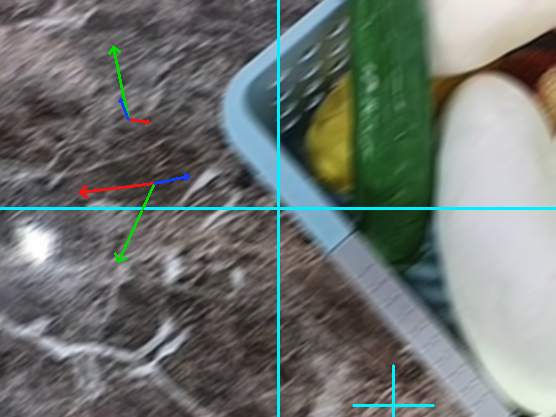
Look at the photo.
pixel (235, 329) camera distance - 0.262 meters
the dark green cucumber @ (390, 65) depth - 0.185 meters
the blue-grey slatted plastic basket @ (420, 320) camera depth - 0.176 meters
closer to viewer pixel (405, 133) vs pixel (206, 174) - pixel (405, 133)
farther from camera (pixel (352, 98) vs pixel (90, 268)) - pixel (90, 268)
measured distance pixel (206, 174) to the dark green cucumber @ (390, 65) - 0.119 meters
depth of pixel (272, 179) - 0.187 meters
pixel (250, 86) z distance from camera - 0.193 meters
